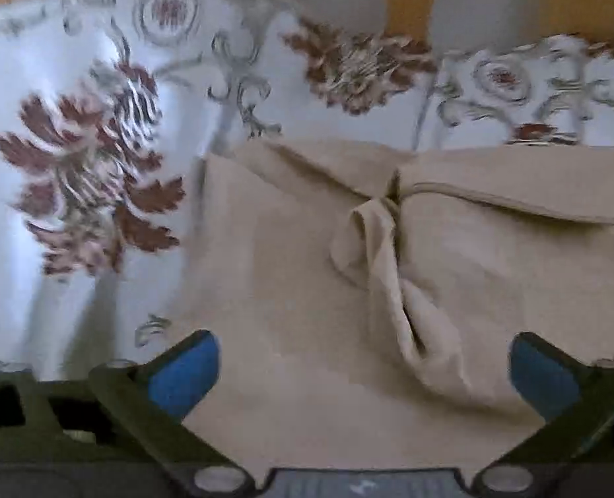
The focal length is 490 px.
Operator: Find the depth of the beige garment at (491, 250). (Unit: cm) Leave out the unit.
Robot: 25.8
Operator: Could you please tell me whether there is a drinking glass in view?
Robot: No, there is no drinking glass in view.
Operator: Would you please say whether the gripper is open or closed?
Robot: It is open.
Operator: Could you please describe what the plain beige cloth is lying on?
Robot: The beige cloth is lying on a pale fabric with a floral pattern.
